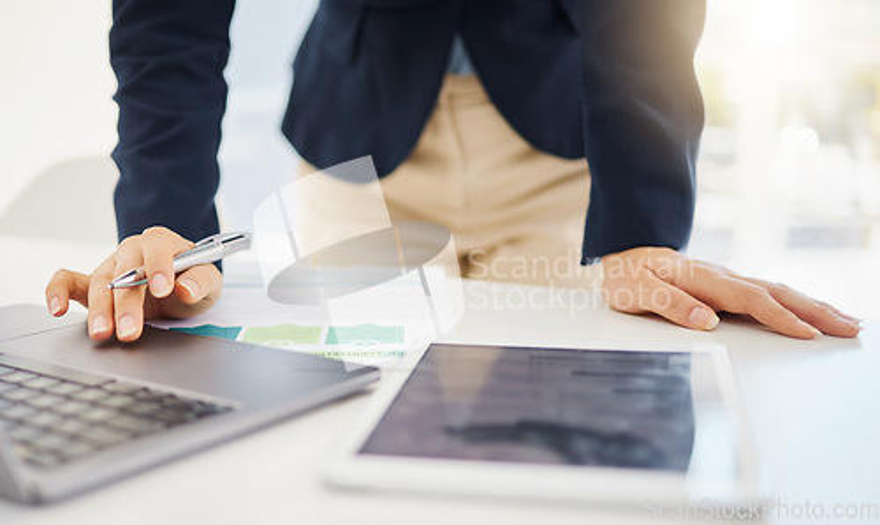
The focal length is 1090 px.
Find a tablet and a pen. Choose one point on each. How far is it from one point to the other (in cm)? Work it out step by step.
Tablet: pixel (557, 425), depth ~ 61.2 cm
Pen: pixel (190, 258), depth ~ 85.3 cm
Difference across the image ~ 27.7 cm
Depth difference = 85.3 - 61.2 = 24.1 cm
Distance = sqrt(difference across the image**2 + depth difference**2) = sqrt(27.7**2 + 24.1**2) = 36.7 cm
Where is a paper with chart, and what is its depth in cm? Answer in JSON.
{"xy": [331, 321], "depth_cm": 86.6}
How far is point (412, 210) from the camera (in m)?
1.162
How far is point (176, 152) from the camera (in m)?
0.989
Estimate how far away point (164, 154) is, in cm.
98.5
